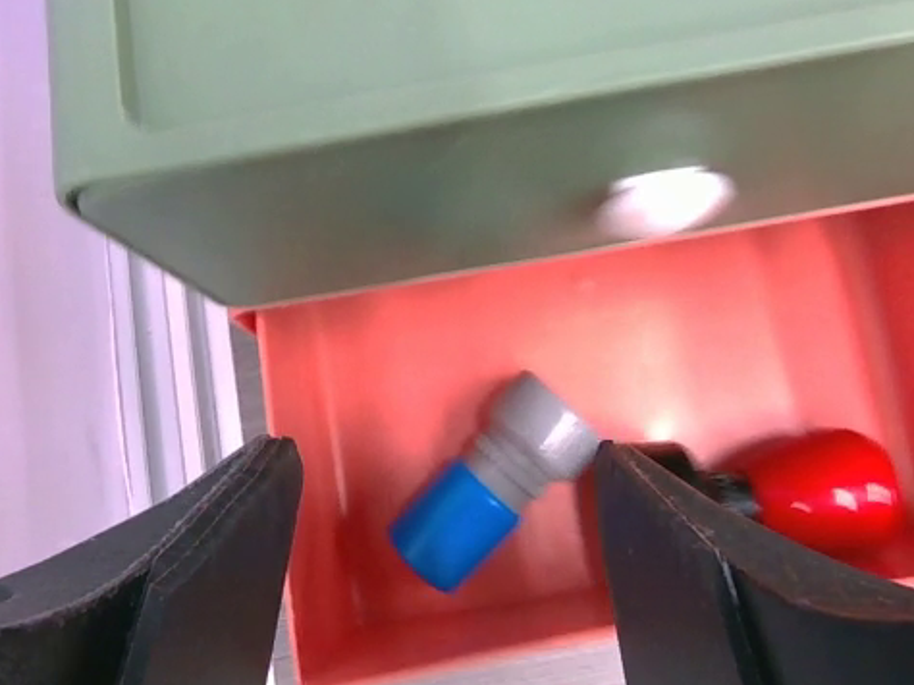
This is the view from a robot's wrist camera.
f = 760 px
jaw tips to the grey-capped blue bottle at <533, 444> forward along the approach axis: 1.4 inches
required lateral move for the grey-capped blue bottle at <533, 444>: right
